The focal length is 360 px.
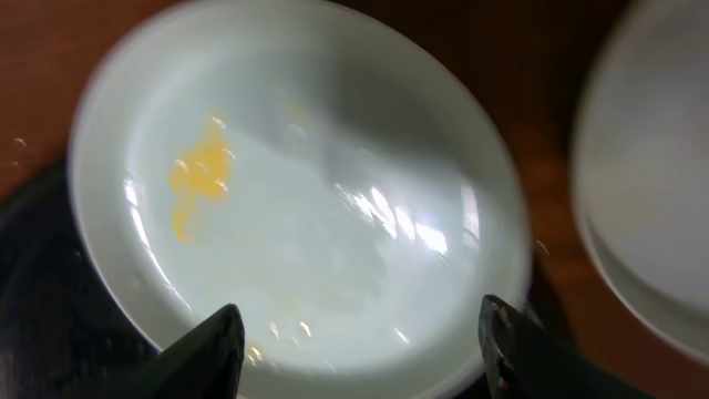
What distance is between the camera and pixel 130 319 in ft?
0.623

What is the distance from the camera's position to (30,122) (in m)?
0.188

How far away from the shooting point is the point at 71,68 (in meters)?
0.180

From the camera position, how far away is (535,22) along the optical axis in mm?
148

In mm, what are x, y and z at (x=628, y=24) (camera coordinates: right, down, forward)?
(112, -70, 144)

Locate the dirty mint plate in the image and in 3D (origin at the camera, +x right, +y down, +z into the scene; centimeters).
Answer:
(299, 200), at (-2.4, 0.1, 16.8)

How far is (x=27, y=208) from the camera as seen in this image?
0.646 ft

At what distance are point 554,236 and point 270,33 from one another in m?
0.154

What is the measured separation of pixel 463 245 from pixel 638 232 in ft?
0.251

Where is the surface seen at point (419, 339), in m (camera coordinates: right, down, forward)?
(0.032, 0.066, 0.167)

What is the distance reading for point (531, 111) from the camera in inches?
6.06

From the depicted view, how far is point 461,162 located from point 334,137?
0.057 metres

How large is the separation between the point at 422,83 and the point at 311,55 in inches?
1.92

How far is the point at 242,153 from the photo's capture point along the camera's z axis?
168 millimetres

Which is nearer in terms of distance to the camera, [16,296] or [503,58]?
[503,58]

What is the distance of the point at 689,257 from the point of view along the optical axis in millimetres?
155

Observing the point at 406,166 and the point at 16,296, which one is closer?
the point at 406,166

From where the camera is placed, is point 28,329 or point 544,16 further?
point 28,329
